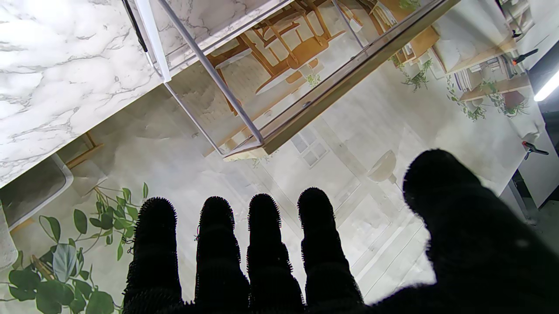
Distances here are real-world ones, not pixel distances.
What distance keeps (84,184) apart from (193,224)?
0.272 metres

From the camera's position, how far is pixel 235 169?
0.650m

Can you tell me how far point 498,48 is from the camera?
1.079 meters

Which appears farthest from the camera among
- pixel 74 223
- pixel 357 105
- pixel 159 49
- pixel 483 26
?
pixel 483 26

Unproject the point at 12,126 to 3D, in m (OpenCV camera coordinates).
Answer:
(-0.302, -0.038, 0.270)

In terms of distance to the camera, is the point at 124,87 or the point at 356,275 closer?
the point at 124,87

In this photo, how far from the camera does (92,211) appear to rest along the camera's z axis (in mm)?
564

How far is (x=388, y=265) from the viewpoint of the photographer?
76.9cm

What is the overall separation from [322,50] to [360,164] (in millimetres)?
399

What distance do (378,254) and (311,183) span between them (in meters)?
0.323

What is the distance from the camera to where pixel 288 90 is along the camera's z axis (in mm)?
739

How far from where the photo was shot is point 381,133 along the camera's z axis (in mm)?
832

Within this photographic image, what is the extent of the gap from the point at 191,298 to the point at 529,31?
2.169 meters

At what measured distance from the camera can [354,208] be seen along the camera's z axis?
0.742 m

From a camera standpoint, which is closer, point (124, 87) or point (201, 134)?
point (124, 87)

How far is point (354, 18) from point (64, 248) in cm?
109.8

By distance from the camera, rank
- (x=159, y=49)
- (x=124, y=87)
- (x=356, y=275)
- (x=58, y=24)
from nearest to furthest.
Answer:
(x=58, y=24)
(x=159, y=49)
(x=124, y=87)
(x=356, y=275)

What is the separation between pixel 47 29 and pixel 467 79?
1.380m

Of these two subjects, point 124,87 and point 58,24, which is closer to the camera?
point 58,24

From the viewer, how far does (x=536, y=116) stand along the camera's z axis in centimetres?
116.5

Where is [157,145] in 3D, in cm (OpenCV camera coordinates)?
(-29.8, -3.7, 61.0)

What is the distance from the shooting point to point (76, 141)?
0.572m

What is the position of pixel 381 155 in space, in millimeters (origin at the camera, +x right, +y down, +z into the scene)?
(367, -14, 810)
